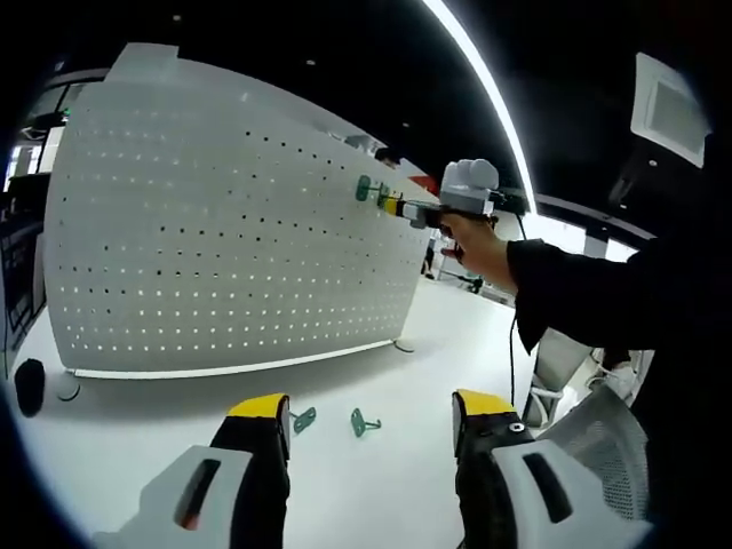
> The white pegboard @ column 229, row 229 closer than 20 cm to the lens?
no
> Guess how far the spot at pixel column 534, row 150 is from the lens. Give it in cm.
253 cm
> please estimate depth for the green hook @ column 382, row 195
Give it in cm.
41 cm
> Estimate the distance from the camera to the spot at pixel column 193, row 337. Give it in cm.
26 cm
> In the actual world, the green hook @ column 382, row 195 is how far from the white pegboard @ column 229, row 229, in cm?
26 cm
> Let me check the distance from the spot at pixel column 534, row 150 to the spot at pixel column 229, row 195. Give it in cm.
391 cm
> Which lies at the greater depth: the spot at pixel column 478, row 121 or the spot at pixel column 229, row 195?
the spot at pixel column 478, row 121
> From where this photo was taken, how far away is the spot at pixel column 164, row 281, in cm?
21 cm
